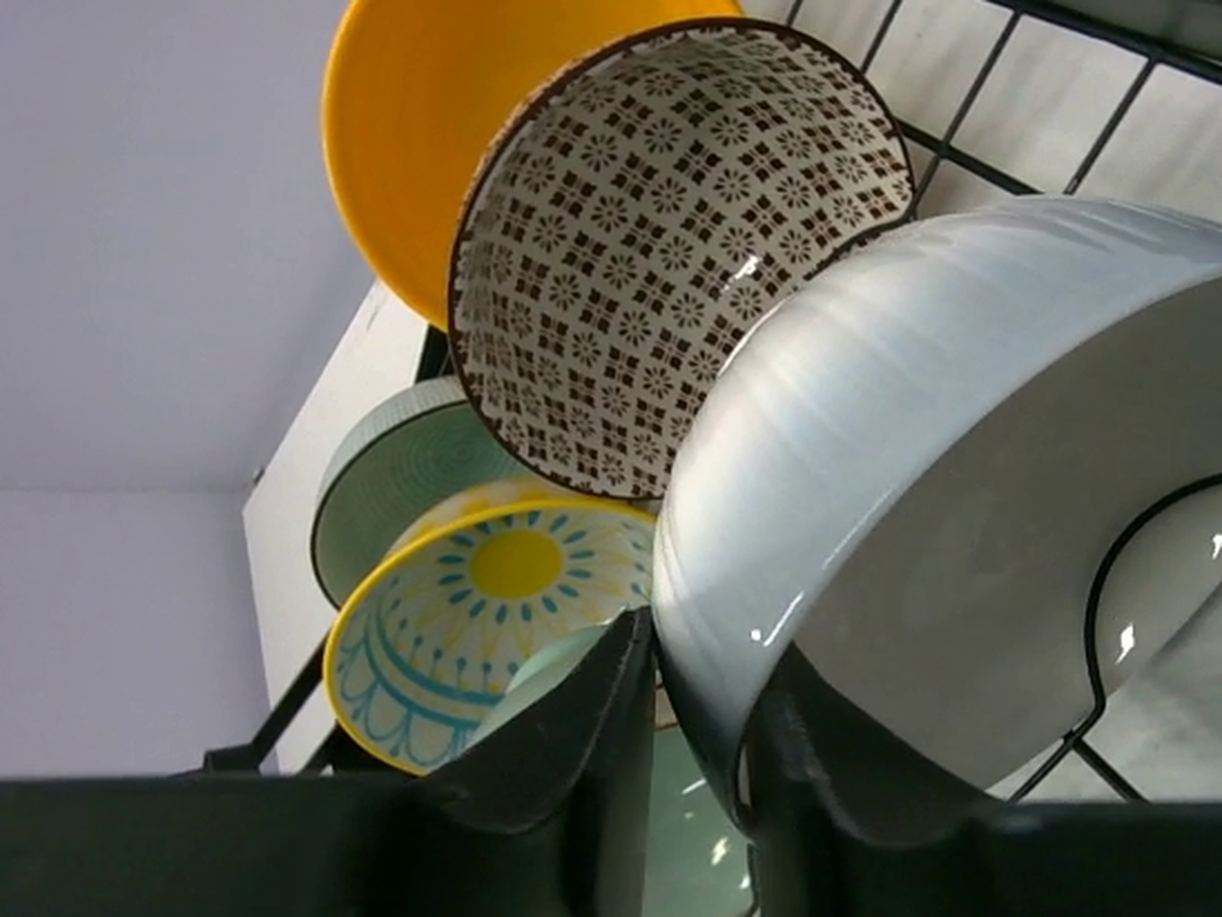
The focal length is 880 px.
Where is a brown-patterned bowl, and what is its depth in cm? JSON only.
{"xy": [667, 190], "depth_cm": 22.4}
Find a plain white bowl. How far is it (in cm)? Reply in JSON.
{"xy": [919, 456], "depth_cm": 9.5}
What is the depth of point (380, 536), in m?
0.281
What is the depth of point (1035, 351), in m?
0.094
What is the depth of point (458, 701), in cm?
29.5
